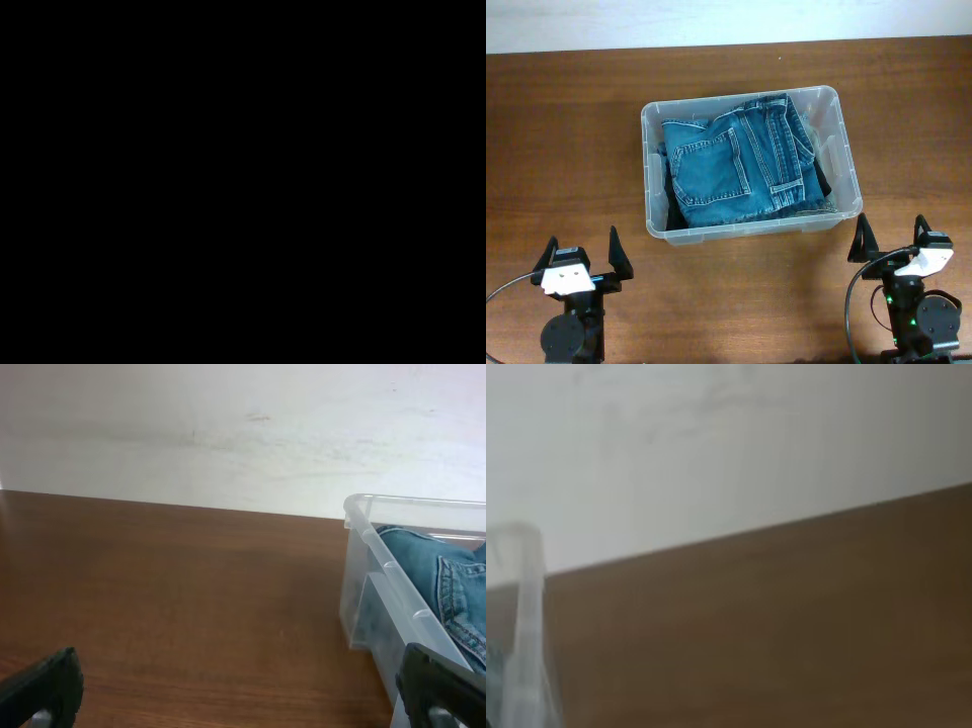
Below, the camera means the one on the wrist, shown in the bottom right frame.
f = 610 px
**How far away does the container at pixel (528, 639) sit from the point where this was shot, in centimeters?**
23.9 cm

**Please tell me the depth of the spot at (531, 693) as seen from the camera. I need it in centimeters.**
20.5 cm

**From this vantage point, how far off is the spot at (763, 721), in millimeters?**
381 mm

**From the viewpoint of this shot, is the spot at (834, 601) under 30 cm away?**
no

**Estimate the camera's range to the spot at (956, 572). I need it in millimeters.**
521 mm

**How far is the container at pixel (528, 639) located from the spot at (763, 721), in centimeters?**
18.9 cm

